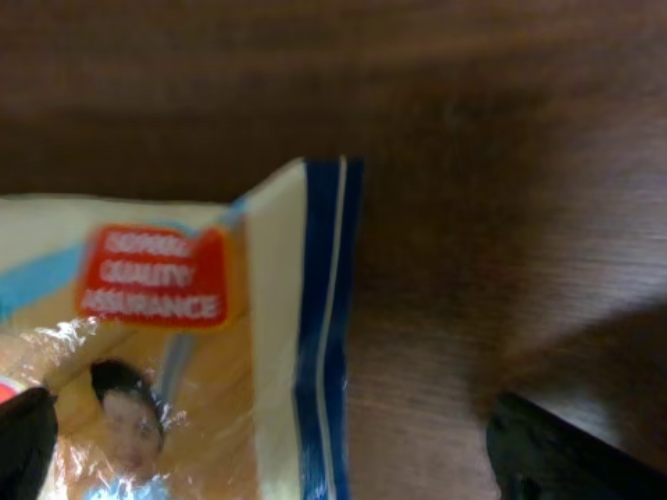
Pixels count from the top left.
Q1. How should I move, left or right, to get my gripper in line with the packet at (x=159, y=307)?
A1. The answer is left.

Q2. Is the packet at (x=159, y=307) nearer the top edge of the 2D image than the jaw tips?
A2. Yes.

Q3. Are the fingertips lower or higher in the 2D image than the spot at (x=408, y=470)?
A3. The fingertips are higher in the 2D image.

